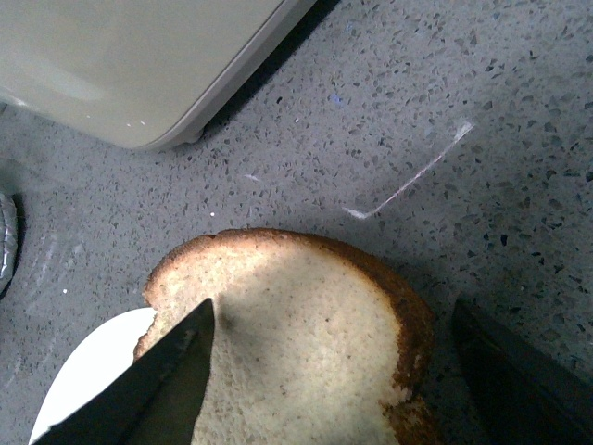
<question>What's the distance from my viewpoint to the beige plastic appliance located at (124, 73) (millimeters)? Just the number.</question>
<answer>120</answer>
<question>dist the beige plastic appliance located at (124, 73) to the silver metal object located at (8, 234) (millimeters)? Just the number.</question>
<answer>206</answer>
